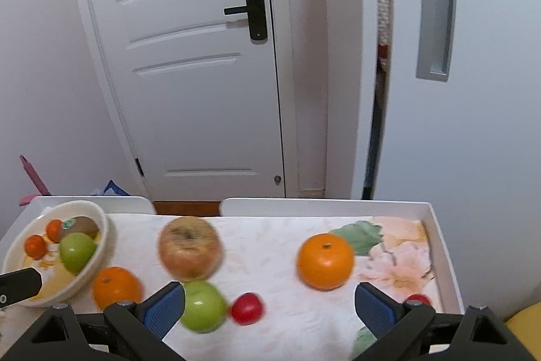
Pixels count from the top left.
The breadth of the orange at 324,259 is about 6 centimeters.
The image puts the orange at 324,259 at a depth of 29 centimeters.
